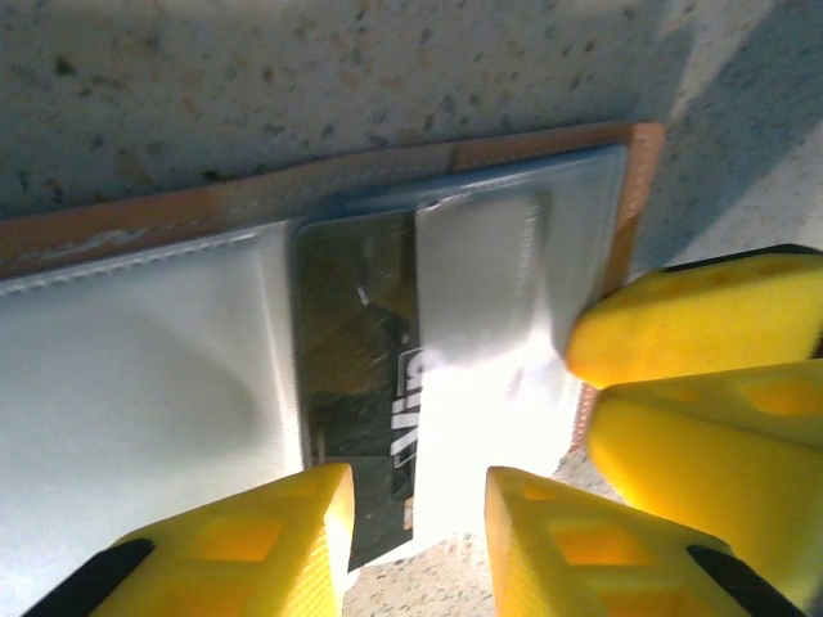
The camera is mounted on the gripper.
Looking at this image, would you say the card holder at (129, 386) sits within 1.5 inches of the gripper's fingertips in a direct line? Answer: no
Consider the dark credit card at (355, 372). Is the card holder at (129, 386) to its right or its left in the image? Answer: left
